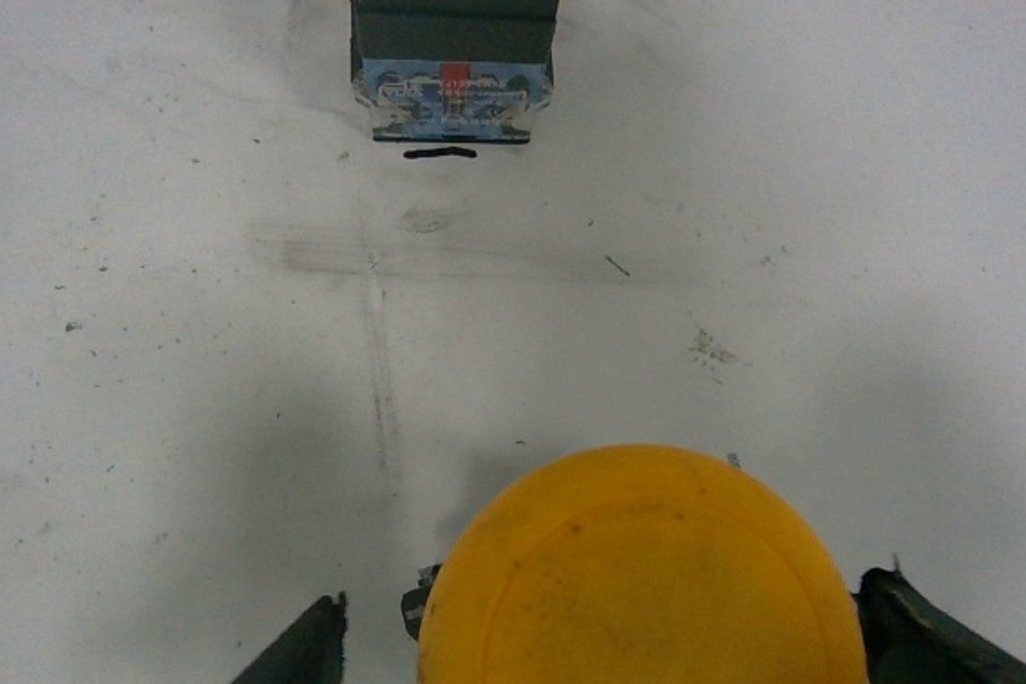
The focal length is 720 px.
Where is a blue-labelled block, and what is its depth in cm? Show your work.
Position in the image: (449, 89)
Opposite edges: (350, 70), (552, 70)
Span in the image = 552 - 350 = 202 px
Physical span ≈ 3.6 cm
Depth = focal length * physical span / span in the image = 720 * 3.6 / 202 = 12.8 cm
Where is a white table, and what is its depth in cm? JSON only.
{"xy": [152, 359], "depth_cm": 13.7}
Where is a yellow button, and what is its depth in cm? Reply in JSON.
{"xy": [639, 657], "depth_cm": 7.3}
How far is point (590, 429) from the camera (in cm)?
14.4
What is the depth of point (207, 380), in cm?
13.8
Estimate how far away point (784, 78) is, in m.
0.164
